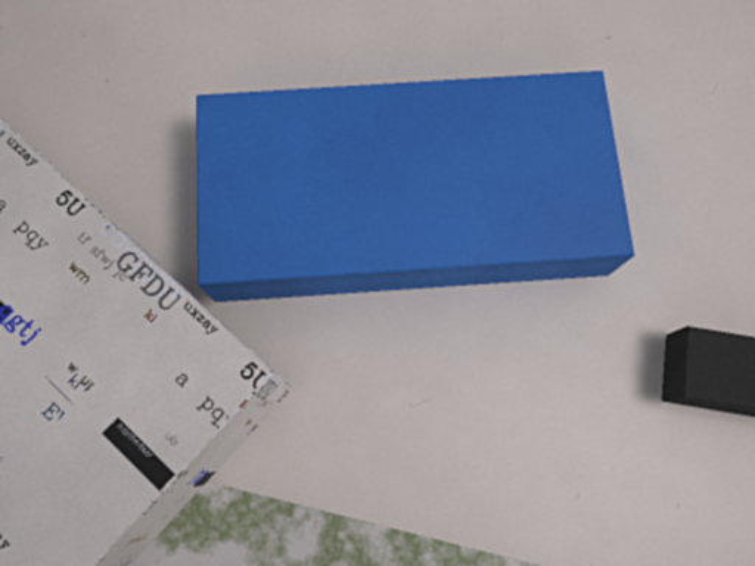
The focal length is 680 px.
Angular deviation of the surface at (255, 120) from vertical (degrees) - 90°
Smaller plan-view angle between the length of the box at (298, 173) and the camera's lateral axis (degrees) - 4°
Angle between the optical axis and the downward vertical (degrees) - 14°
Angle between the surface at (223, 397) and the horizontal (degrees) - 0°
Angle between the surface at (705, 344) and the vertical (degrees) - 90°
